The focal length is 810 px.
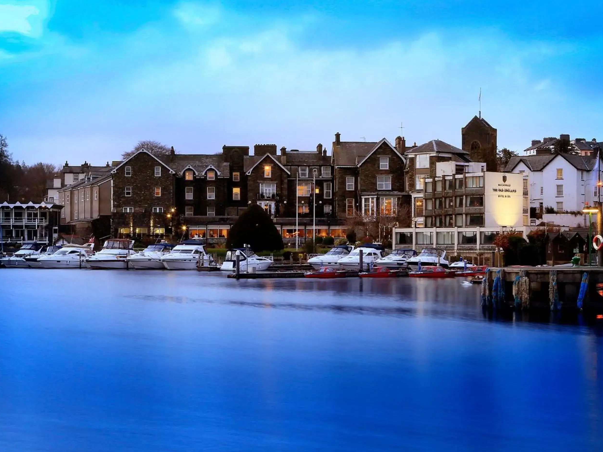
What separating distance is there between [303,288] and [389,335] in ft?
78.0

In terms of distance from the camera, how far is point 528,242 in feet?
234

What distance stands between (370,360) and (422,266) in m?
43.1

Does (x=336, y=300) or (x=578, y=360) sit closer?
(x=578, y=360)

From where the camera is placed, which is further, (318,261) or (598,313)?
(318,261)

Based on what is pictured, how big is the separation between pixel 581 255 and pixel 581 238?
17.0 feet

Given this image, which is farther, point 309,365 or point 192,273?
point 192,273

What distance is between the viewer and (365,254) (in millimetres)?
73764

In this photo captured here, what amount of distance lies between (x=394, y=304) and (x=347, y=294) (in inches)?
257

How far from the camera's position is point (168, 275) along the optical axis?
74216 millimetres

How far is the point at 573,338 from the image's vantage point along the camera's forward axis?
3423 centimetres

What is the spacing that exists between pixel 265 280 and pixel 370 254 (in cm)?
1138

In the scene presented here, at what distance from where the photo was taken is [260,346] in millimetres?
33669

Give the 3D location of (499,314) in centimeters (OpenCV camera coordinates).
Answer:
(1023, 460, 4200)

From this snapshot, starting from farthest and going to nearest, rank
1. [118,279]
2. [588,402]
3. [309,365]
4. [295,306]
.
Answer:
[118,279], [295,306], [309,365], [588,402]

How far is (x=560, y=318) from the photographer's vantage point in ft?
127

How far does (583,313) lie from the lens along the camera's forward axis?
130 feet

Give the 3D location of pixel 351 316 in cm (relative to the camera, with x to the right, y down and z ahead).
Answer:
(264, 482, 4304)

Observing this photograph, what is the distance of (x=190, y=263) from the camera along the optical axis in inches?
3067

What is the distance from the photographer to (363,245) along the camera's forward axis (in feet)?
258

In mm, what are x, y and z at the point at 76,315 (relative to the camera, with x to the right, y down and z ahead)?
(-12031, 4812, 43311)

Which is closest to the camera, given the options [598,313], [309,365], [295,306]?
[309,365]

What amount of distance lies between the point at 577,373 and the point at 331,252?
156 ft
